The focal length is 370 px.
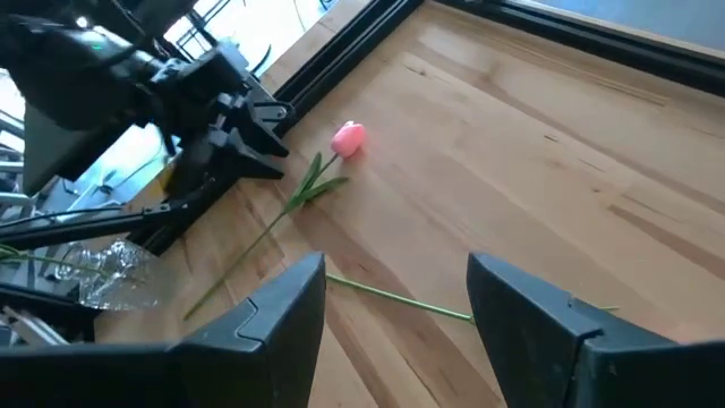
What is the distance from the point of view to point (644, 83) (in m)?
0.357

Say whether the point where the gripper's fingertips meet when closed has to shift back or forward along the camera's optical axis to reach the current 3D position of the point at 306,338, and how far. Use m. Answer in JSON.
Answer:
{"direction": "back", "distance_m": 0.029}

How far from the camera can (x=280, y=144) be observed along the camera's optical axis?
0.425 meters

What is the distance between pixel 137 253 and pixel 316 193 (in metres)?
0.250

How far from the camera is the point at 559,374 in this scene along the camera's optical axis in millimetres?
65

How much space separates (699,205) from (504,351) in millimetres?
312

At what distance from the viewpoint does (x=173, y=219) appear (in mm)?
547

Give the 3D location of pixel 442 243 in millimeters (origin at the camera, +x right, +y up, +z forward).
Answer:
(74, -39, 373)

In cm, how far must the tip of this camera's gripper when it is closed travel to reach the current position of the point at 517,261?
25.8

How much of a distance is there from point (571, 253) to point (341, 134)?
29.1cm

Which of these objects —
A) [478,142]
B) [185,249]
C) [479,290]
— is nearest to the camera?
[479,290]

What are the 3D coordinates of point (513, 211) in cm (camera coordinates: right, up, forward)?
(13.9, -0.7, 35.6)

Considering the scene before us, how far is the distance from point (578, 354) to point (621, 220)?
30.9 centimetres

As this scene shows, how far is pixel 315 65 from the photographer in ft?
1.916

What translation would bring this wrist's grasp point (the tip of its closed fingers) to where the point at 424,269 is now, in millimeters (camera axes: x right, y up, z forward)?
(44, -46, 260)

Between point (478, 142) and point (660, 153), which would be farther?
point (478, 142)

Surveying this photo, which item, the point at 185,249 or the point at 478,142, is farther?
the point at 185,249

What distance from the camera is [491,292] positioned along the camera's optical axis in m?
0.090

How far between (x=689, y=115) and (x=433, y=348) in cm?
30.9

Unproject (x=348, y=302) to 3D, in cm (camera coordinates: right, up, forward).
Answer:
(-2.3, -10.3, 39.0)

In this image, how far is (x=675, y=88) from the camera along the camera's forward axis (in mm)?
341

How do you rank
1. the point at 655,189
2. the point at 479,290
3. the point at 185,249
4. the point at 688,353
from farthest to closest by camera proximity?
the point at 185,249, the point at 655,189, the point at 479,290, the point at 688,353

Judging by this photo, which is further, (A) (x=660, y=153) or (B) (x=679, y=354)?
(A) (x=660, y=153)

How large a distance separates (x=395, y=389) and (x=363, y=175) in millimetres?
245

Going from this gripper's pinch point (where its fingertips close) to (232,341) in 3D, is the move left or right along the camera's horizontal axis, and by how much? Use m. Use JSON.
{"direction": "left", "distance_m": 0.032}

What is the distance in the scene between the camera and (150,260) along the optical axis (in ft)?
1.642

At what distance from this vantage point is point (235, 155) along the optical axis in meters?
0.361
